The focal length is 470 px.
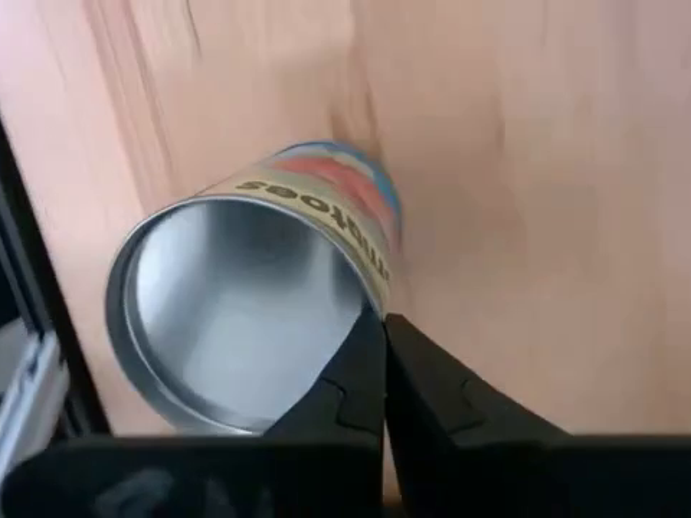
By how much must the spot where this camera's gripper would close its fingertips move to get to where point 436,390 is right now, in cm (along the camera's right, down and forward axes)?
(0.4, 0.2, -4.1)

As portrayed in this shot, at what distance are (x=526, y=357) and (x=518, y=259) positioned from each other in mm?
42

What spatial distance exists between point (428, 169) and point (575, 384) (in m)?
0.11

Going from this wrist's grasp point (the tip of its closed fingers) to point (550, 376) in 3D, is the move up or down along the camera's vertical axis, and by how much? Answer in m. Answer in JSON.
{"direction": "down", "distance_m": 0.031}

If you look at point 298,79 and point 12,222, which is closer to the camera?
point 298,79

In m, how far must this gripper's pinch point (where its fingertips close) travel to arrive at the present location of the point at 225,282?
0.04

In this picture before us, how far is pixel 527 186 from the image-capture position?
0.583 feet

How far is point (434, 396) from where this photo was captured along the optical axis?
0.07m

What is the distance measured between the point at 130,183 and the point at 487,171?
16.4 cm

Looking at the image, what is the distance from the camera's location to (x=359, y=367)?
0.07m

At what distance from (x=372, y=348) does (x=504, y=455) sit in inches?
1.55

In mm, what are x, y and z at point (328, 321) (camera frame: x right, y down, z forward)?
(-4, 16, 119)

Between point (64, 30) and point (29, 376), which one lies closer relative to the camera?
point (64, 30)

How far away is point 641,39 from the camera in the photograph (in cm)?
15.7

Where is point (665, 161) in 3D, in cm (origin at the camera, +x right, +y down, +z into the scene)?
(11.4, -3.4, 16.4)

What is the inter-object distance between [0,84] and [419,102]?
20.7 cm

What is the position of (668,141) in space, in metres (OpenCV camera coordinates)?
(0.114, -0.041, 0.162)

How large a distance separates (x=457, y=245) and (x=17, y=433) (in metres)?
0.23

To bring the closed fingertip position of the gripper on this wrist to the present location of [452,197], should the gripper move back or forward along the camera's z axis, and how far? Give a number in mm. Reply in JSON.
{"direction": "forward", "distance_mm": 76}

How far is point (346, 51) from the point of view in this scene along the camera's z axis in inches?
7.16

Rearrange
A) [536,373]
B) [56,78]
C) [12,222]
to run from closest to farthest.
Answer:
[536,373] < [56,78] < [12,222]

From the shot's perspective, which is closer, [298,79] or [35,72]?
[298,79]

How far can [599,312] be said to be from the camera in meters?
0.18

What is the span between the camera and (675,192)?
6.52 inches

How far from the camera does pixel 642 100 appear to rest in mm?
161

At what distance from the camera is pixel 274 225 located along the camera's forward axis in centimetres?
11.8

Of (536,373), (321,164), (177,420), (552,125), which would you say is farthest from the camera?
(536,373)
